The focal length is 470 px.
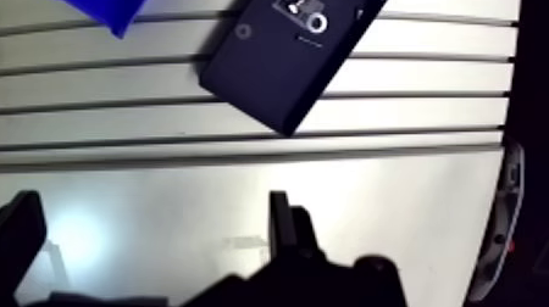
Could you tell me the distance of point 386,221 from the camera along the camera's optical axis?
64.0 cm

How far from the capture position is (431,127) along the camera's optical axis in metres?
0.61

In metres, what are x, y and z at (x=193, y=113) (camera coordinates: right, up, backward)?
(-0.096, 0.047, -0.551)

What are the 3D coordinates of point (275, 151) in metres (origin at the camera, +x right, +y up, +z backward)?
(0.001, 0.002, -0.587)

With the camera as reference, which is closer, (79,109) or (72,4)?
(72,4)

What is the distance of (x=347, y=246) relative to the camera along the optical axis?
0.64 metres

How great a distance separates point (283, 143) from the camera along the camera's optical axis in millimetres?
585

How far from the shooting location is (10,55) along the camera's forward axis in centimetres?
48.5

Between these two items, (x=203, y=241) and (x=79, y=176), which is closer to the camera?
(x=79, y=176)

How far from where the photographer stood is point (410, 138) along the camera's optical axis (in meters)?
0.61

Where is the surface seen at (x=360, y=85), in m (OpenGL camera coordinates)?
(0.106, 0.083, -0.566)

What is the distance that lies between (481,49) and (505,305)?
2.12 m

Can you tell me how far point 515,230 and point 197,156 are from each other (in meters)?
1.92

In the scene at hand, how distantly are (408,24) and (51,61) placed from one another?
1.412 feet

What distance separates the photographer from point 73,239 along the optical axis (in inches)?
23.10

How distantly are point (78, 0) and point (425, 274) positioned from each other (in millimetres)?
618

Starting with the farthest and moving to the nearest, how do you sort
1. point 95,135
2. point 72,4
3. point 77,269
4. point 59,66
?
1. point 77,269
2. point 95,135
3. point 59,66
4. point 72,4

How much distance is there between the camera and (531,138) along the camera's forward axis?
70.74 inches

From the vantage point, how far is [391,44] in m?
0.55

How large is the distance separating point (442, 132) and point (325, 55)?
0.672 ft

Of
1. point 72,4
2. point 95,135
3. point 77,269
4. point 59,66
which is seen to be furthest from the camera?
point 77,269

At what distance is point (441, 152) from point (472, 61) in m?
0.13
